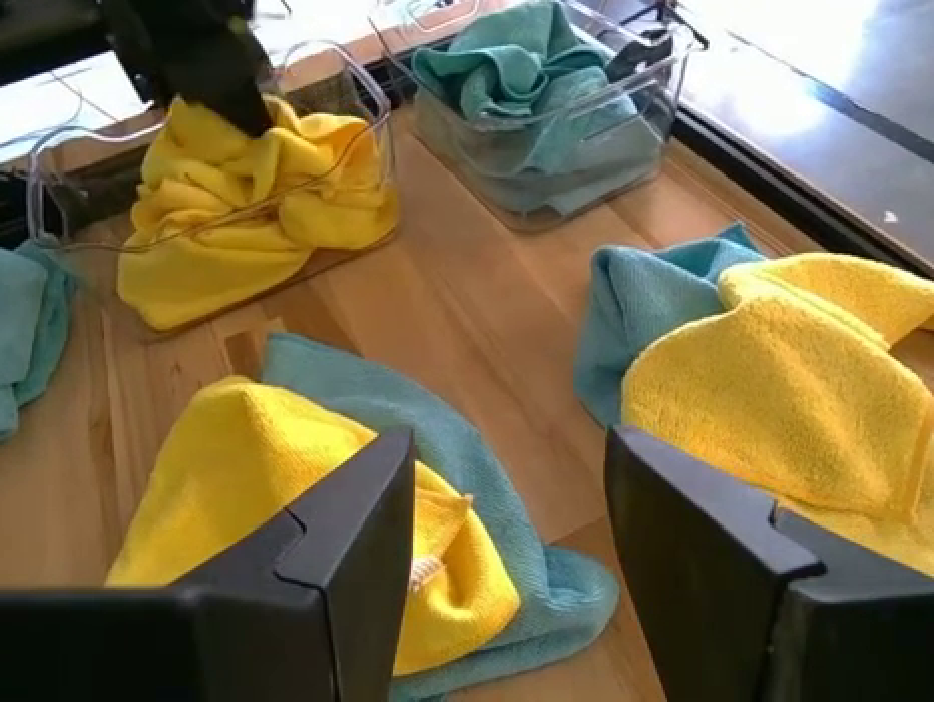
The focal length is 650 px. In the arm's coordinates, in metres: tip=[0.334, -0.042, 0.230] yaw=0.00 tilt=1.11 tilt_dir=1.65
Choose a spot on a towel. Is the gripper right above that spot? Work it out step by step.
Towel: pixel (255, 181)
Spot straight below the gripper: below the picture
Gap right in the picture ≈ -0.183 m
Gap up in the picture ≈ 0.341 m
Picture right, in the arm's axes = (cos(yaw), sin(yaw)) = (cos(0.00), sin(0.00)) = (1.000, 0.000)
Picture up, in the arm's axes = (-sin(yaw), cos(yaw)) = (0.000, 1.000)
Move = gap right × picture right + gap up × picture up = -0.183 × (1.000, 0.000) + 0.341 × (0.000, 1.000) = (-0.183, 0.341) m
Target = tip + move = (0.334, -0.042) + (-0.183, 0.341) = (0.151, 0.299) m
Distance to move = √((-0.183)² + 0.341²) = 0.387 m
Lined up (within 0.02 m)? 0.387 ≥ 0.02, so no
